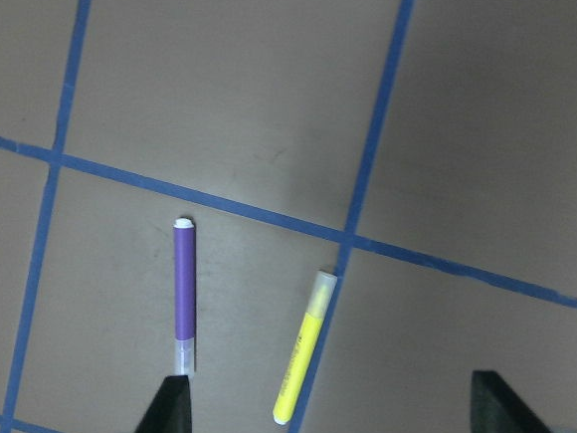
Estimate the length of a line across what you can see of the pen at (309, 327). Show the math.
Actual span ≈ 13.3 cm
Edge pixels: (278, 423), (328, 274)
Span in the image = sqrt((328 - 278)^2 + (423 - 274)^2) = 157 px
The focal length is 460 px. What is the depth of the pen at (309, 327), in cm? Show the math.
Depth = focal length * actual span / span in the image = 460 * 13.3 / 157 = 39.0 cm
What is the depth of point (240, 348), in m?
0.39
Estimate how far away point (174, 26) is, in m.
0.36
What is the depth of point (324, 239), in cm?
37.6
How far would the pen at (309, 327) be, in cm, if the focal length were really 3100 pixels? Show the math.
Depth = focal length * actual span / span in the image = 3100 * 13.3 / 157 = 262.6 cm
